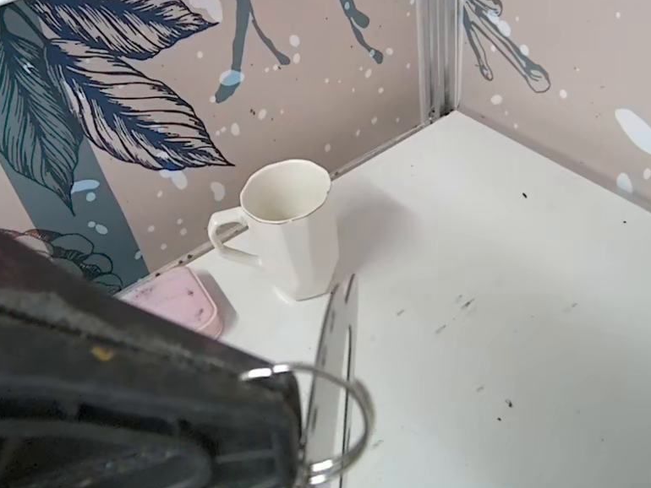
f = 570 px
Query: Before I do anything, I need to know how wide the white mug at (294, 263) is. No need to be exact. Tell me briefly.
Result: Something like 104 mm.
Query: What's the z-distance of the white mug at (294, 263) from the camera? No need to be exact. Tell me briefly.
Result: About 522 mm from the camera.
